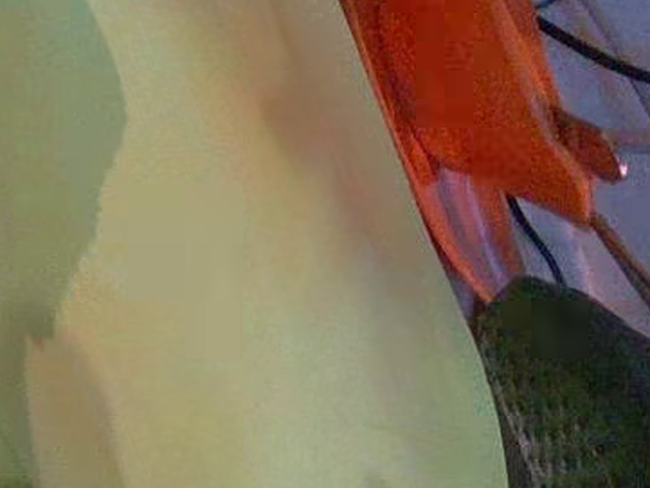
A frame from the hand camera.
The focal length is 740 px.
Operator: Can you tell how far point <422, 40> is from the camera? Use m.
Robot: 0.305
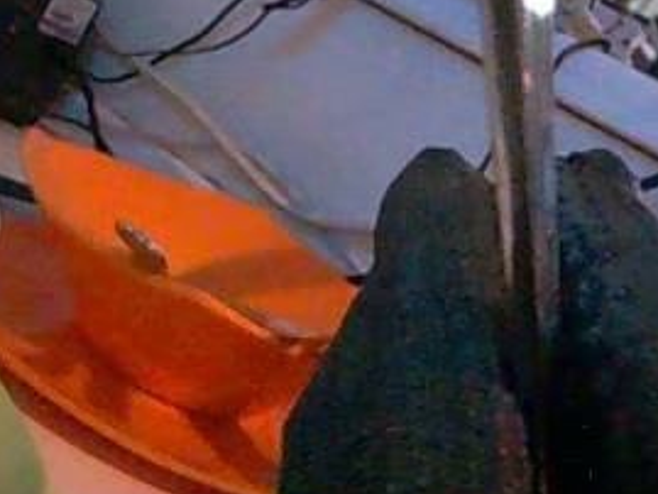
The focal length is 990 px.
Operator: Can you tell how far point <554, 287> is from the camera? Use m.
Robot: 0.070
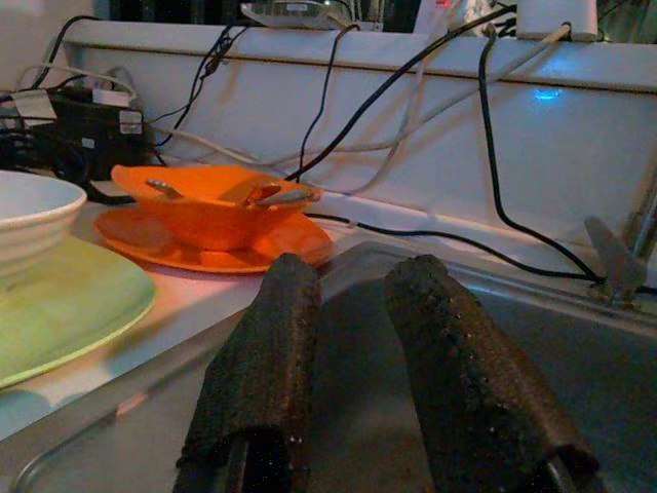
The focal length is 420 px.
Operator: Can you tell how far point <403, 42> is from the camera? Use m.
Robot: 0.452
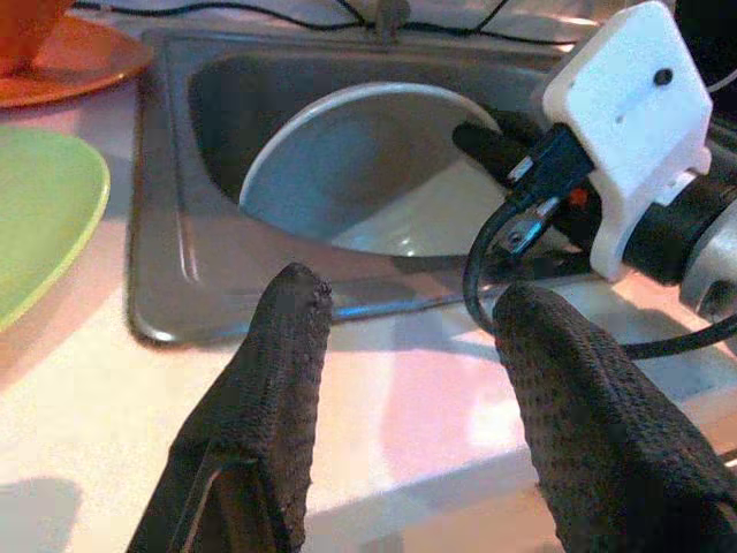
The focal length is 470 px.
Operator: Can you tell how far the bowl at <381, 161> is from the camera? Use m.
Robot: 0.305
